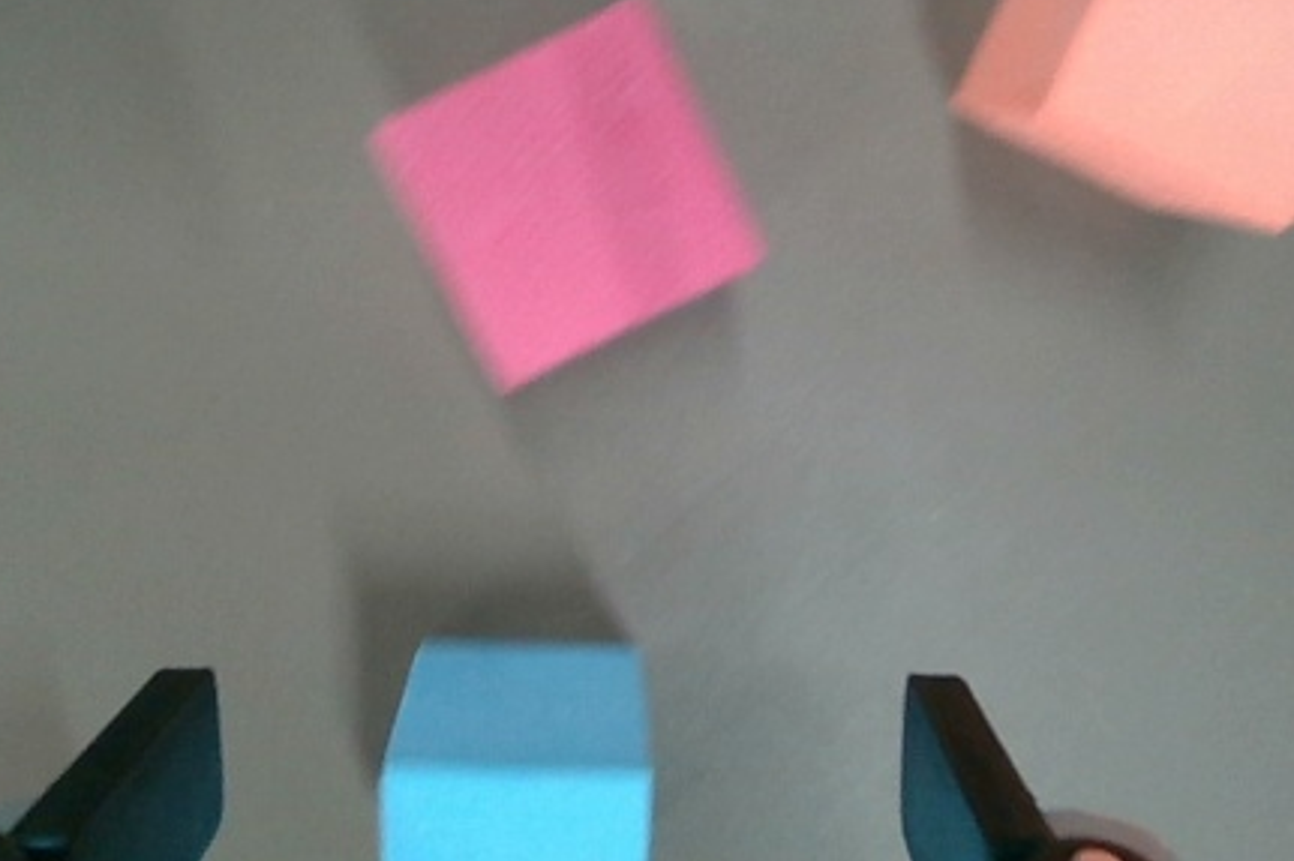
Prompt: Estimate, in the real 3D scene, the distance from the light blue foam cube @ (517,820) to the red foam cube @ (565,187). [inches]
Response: Somewhere around 5.5 inches.

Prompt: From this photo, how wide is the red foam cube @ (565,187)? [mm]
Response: About 61 millimeters across.

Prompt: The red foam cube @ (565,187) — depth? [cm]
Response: The camera is 23.2 centimeters from the red foam cube @ (565,187).

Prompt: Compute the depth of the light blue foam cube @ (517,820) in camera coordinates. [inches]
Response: About 10.0 inches.

